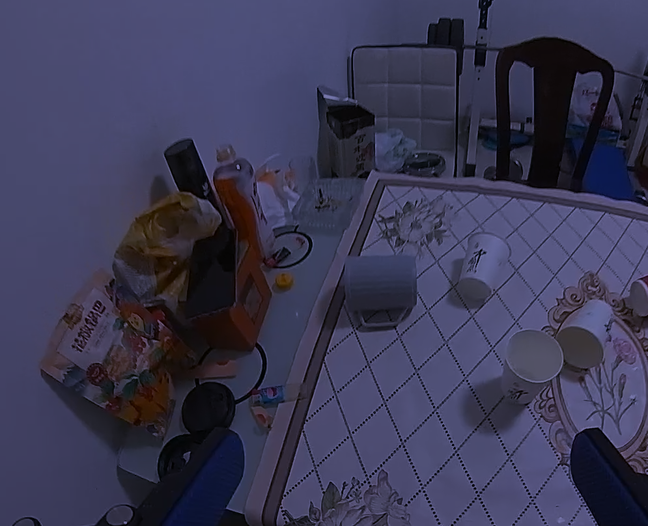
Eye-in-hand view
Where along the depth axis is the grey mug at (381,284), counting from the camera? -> The scene depth at the grey mug at (381,284) is 55.0 centimeters.
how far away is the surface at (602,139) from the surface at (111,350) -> Straight-line distance, the surface at (111,350) to the surface at (602,139): 229.6 centimeters.
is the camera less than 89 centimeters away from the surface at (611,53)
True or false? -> False.
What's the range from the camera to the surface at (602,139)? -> The range from the camera to the surface at (602,139) is 171.5 centimeters.
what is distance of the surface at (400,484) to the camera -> The scene depth at the surface at (400,484) is 41.5 centimeters.
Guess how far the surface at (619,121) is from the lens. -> In this image, the depth of the surface at (619,121) is roughly 167.7 centimeters.
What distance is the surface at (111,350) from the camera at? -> Measured from the camera, the surface at (111,350) is 47.9 centimeters away.
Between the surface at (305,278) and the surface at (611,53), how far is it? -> Measured in 3D, the distance from the surface at (611,53) to the surface at (305,278) is 231.3 centimeters.
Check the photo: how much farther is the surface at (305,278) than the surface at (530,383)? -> The difference in camera distance, the surface at (305,278) minus the surface at (530,383), is 30.0 centimeters.
